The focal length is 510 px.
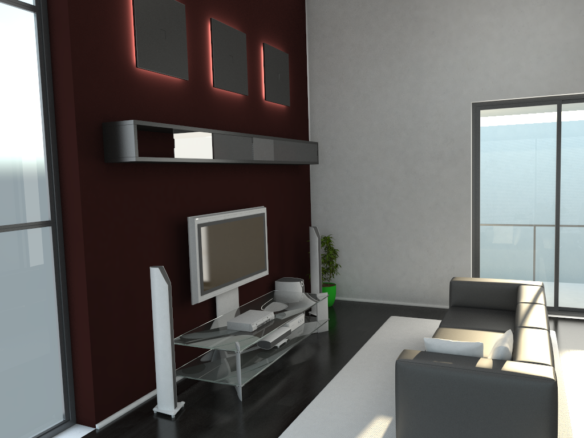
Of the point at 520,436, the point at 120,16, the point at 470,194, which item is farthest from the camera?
the point at 470,194

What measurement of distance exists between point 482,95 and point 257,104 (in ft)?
9.31

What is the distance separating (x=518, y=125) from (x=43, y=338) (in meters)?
5.71

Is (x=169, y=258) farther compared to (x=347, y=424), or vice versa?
(x=169, y=258)

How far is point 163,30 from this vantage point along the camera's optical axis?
4362 millimetres

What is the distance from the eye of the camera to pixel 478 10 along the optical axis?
20.7ft

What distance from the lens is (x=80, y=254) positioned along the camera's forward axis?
369 centimetres

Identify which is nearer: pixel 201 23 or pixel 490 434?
pixel 490 434

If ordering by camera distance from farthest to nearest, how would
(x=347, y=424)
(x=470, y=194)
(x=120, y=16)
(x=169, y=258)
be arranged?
(x=470, y=194), (x=169, y=258), (x=120, y=16), (x=347, y=424)

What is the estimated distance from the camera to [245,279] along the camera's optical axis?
5.40 m

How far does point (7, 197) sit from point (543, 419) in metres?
3.58

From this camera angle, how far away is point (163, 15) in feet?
14.3

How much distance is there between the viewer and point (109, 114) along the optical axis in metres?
3.87

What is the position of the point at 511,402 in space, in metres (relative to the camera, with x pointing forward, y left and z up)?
(2.92, -1.27, -1.06)

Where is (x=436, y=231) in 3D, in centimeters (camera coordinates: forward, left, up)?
(676, -193, -16)

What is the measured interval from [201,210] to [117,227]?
3.75 ft

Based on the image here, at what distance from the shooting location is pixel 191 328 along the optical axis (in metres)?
4.85

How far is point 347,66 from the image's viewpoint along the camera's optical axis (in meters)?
7.07

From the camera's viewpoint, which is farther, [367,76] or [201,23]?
[367,76]

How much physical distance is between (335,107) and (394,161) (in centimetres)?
117

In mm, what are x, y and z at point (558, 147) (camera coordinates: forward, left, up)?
(6159, -3247, 865)

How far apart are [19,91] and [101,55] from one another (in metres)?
0.67

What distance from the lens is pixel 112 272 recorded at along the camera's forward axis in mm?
3924
